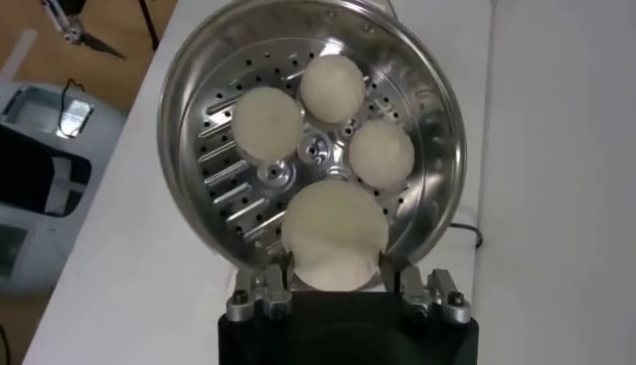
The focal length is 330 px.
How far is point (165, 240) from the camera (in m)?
0.445
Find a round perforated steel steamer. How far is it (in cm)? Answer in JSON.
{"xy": [250, 49], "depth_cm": 37.4}
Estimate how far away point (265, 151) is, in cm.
34.1
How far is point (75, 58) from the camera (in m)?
1.206
